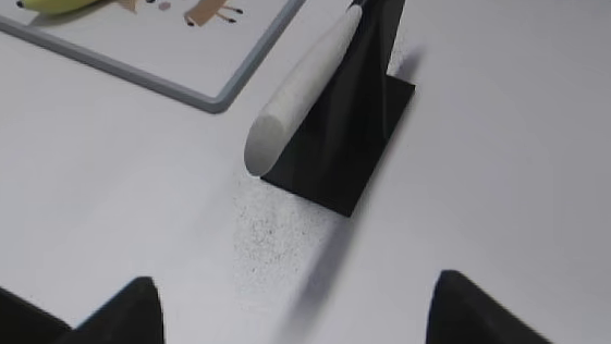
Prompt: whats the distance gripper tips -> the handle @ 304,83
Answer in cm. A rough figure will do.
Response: 18

